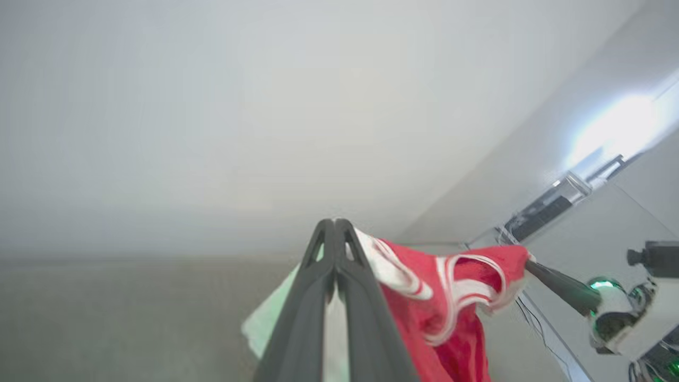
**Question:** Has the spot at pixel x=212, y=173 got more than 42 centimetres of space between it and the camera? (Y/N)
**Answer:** N

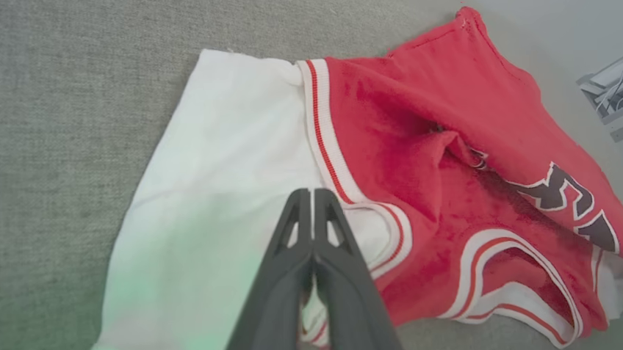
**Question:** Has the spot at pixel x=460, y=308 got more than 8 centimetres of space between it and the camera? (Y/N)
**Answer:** Y

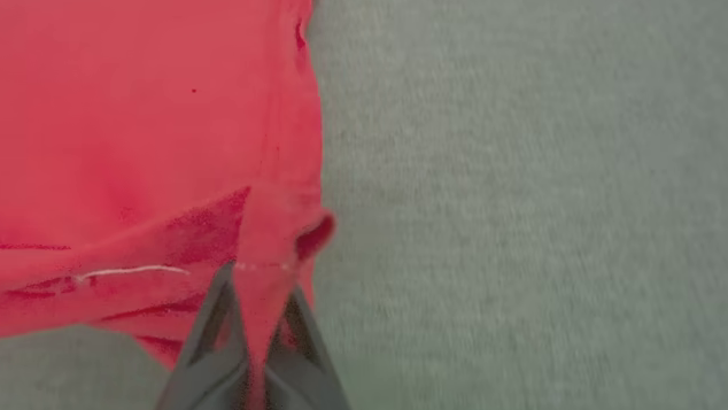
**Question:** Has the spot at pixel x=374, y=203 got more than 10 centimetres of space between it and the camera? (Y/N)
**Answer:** Y

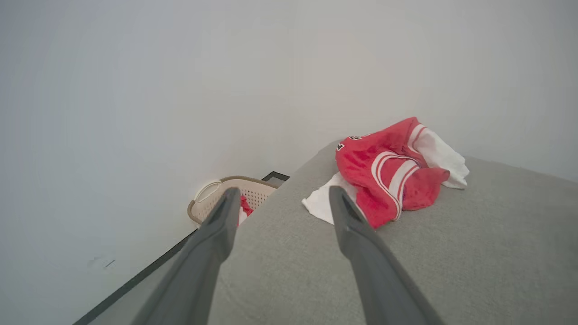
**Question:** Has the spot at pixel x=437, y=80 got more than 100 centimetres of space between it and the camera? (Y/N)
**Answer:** N

